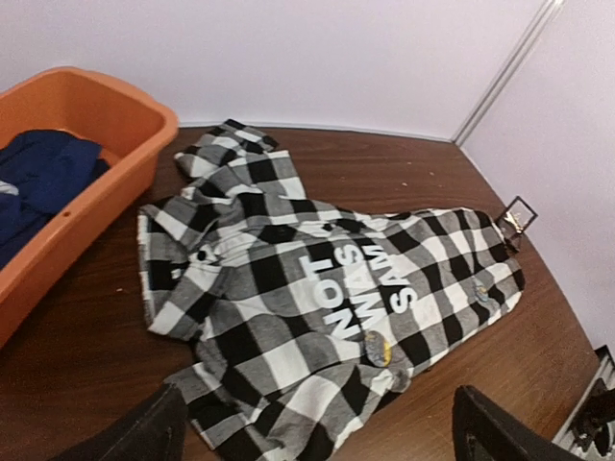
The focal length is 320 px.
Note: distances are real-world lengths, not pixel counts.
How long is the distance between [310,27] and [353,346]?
0.491 m

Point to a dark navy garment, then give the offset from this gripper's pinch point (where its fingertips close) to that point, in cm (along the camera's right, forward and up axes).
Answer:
(38, 178), offset (-34.4, 20.1, 13.0)

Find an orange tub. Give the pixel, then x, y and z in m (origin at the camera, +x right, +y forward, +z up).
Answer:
(96, 144), at (-0.313, 0.376, 0.137)

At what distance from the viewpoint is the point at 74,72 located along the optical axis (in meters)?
0.334

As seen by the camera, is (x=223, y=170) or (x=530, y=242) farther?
(x=530, y=242)

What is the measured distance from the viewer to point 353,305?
0.372 m

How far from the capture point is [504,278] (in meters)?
0.497

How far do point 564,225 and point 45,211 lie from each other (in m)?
0.966

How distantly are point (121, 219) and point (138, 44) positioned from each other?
26.8 cm

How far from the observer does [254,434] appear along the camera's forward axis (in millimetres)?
247

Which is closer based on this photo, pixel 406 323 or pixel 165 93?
pixel 406 323

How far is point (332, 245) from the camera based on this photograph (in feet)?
1.296

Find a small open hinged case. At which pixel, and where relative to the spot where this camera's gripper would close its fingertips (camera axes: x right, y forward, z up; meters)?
[517,216], offset (0.462, 0.552, 0.108)

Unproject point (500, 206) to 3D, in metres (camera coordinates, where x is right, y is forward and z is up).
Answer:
(0.453, 0.707, 0.082)

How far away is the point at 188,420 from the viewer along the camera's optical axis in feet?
0.831

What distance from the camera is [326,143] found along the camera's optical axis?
0.596m

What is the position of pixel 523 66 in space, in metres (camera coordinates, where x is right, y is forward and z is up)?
(0.546, 0.648, 0.457)

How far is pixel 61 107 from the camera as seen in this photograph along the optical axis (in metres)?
0.362

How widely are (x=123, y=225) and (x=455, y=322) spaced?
17.57 inches

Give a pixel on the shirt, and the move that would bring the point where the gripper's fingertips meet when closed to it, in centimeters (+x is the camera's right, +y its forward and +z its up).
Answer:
(288, 298), offset (-3.1, 25.8, -1.1)

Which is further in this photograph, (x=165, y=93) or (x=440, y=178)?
(x=440, y=178)
